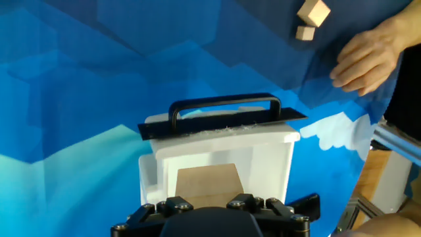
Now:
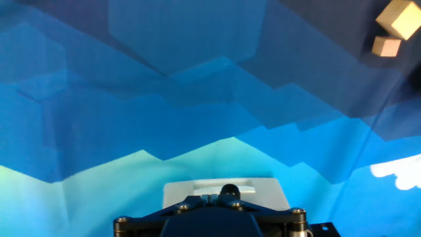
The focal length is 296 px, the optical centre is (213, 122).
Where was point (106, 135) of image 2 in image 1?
[89, 112]
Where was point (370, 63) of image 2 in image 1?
[294, 46]
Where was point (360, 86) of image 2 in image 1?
[289, 64]
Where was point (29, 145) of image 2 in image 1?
[13, 124]
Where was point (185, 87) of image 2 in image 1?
[159, 66]
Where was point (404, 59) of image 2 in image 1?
[317, 42]
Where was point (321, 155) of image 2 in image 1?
hidden
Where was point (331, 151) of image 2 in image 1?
hidden
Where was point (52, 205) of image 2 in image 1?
[31, 186]
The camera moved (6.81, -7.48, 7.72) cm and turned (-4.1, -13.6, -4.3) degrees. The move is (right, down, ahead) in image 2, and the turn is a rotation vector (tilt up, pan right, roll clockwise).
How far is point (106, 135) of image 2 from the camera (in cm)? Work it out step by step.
Match in image 1: (89, 112)
Lens distortion: small
Corrected for the turn = (89, 112) rotated by (4.1, 13.6, 4.3) degrees = (167, 86)
Disparity in x = 167 - 106 = 61 px
Pixels from centre = 167 - 213 = -46 px
Depth = (focal length · move right - pixels from centre · move ahead) / disparity = (296 · 6.81 - (-46) · 7.72) / 61 = (2015.76 - (-355.12)) / 61 = 2370.88 / 61 = 38.9 cm
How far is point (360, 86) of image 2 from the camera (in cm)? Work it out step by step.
Match in image 1: (289, 64)
Lens distortion: small
Corrected for the turn = (289, 64) rotated by (4.1, 13.6, 4.3) degrees = (378, 44)
Disparity in y = 44 - 86 = -42 px
Pixels from centre = 44 - 122 = -78 px
Depth = (focal length · move down - pixels from centre · move ahead) / disparity = (296 · (-7.48) - (-78) · 7.72) / (-42) = (-2214.08 - (-602.16)) / (-42) = -1611.92 / (-42) = 38.4 cm
